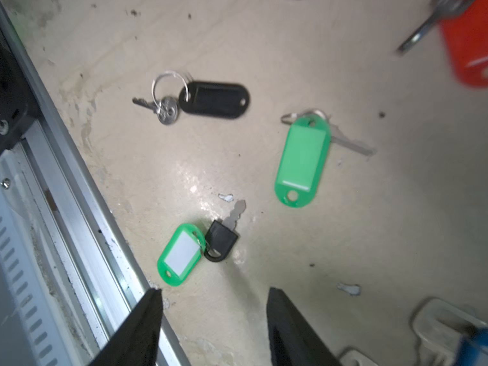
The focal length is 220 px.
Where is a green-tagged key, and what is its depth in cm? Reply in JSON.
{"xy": [182, 253], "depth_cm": 13.8}
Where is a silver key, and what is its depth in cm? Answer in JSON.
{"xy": [452, 2], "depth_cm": 10.0}
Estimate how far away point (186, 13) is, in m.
0.15
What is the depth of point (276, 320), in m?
0.09
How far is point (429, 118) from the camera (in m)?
0.10
